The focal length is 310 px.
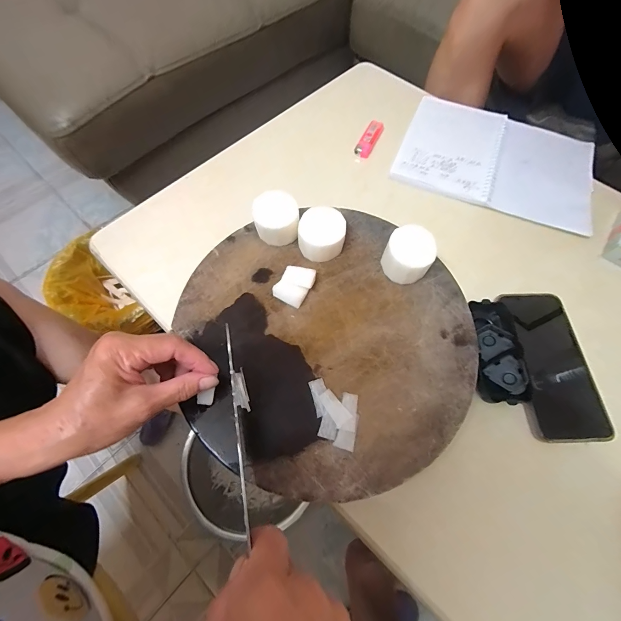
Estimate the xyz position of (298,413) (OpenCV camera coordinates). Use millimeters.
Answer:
(-12, 105, 314)

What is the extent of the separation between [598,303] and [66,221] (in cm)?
130.0

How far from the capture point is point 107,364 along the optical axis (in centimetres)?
21.5

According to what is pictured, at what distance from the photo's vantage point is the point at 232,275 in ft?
1.11

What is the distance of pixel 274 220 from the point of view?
32.3cm

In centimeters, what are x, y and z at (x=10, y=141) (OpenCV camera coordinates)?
(-111.9, -63.1, 114.1)

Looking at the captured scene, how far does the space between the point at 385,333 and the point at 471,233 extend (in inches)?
8.42

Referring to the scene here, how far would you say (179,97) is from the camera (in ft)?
2.35

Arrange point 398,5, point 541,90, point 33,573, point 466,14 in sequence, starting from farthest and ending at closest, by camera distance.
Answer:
point 398,5 → point 541,90 → point 466,14 → point 33,573

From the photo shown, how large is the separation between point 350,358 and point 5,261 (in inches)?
46.09

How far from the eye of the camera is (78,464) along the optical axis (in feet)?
2.26

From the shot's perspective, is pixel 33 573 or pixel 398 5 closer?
pixel 33 573

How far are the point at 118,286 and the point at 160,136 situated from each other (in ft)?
1.25

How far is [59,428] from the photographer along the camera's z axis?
0.21 metres

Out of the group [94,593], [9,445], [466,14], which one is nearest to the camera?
[9,445]

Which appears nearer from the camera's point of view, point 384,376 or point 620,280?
point 384,376

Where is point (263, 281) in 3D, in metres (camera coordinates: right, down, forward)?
(-0.052, -0.032, 0.338)

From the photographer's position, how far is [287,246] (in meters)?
0.35

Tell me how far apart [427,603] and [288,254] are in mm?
345

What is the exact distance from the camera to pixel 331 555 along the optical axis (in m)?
0.68

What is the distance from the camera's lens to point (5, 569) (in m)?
0.27

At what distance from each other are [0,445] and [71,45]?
3.677 ft

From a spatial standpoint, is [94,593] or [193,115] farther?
[193,115]
